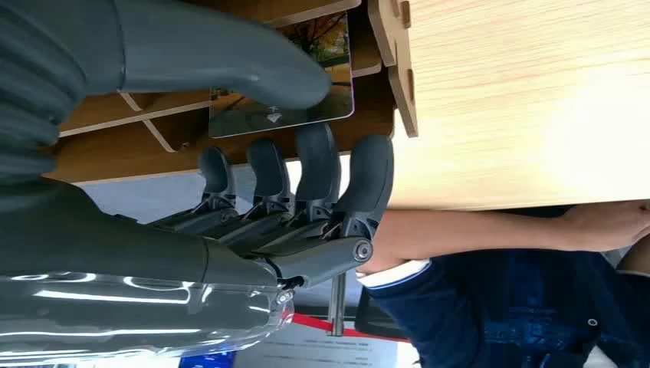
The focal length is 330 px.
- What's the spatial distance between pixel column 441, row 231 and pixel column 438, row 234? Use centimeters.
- approximately 1.0 cm
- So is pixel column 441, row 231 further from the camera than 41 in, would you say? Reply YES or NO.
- NO
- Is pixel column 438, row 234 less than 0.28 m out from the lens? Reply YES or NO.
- NO
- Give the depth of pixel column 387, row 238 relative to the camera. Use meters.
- approximately 0.607 m
